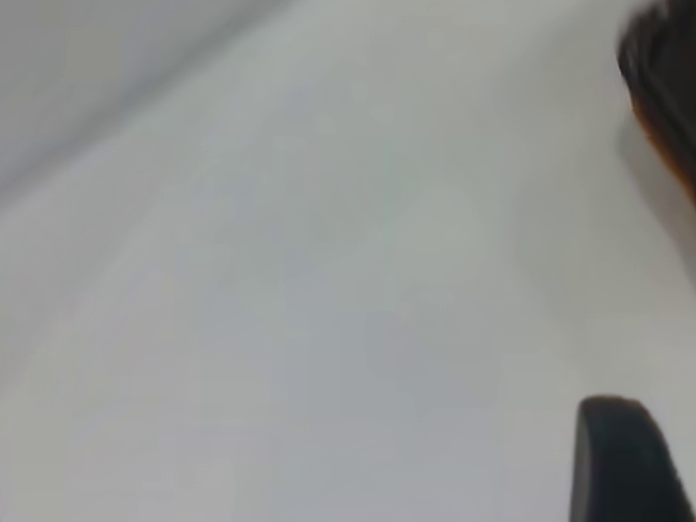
Between the spot at pixel (280, 227) and the spot at pixel (487, 461), the more distant from the lens is the spot at pixel (280, 227).
The depth of the spot at pixel (446, 362) is 0.684m.
The spot at pixel (396, 67) lies at roughly 0.760m from the camera.
Along the camera's viewing axis, the spot at pixel (376, 403) is 0.693m out.
From where the picture was taken, the spot at pixel (65, 62) is about 0.775m away.
As the crow flies, the spot at pixel (376, 403) to the spot at pixel (446, 362) is 0.054m.
